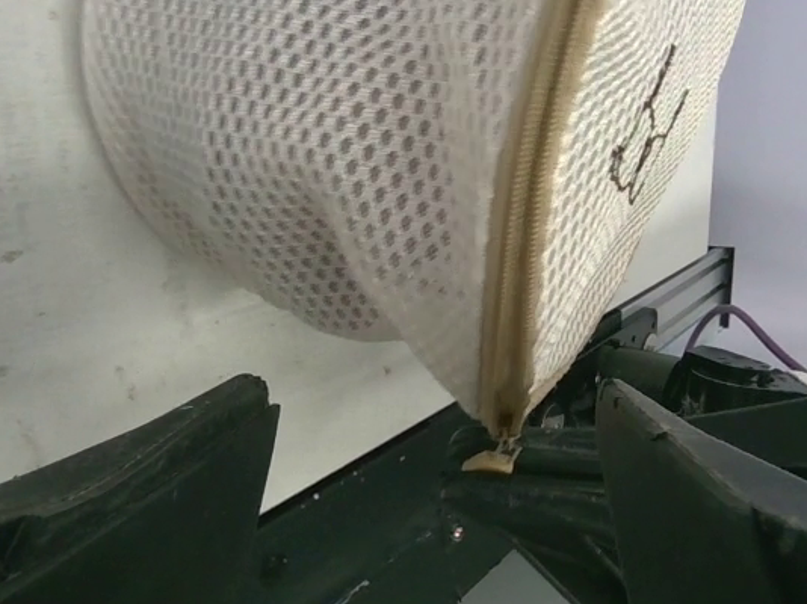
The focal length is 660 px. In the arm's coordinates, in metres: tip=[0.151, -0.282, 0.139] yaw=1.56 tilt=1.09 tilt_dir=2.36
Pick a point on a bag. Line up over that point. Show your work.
Bag: pixel (396, 118)
Going straight down, the gripper lands at: (145, 318)
Error right in the picture ≈ -0.002 m
Error up in the picture ≈ 0.060 m
Picture right, in the arm's axes = (cos(yaw), sin(yaw)) = (cos(1.56), sin(1.56)) = (0.011, 1.000)
Picture up, in the arm's axes = (-sin(yaw), cos(yaw)) = (-1.000, 0.011)
Move = error right × picture right + error up × picture up = -0.002 × (0.011, 1.000) + 0.060 × (-1.000, 0.011) = (-0.060, -0.001) m
Target = tip + move = (0.151, -0.282) + (-0.060, -0.001) = (0.091, -0.283) m
Distance to move = √((-0.060)² + (-0.001)²) = 0.060 m
Lined up already (within 0.02 m)? 0.060 ≥ 0.02, so no
